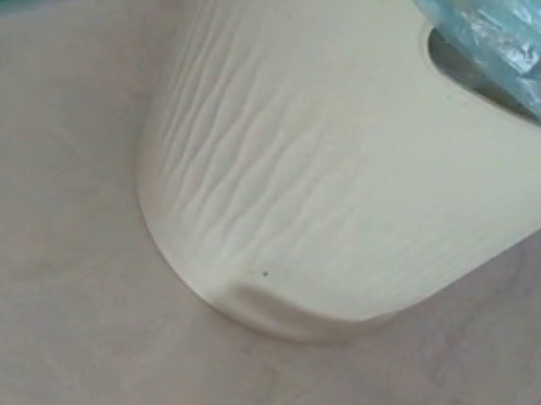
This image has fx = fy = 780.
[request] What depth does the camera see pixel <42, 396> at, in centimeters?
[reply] 41 cm
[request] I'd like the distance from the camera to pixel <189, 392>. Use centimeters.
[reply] 44 cm
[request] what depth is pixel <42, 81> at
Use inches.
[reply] 21 in
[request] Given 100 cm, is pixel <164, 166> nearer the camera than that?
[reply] Yes
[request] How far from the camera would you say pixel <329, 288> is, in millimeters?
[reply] 423 mm
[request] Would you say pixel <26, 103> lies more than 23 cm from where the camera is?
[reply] Yes
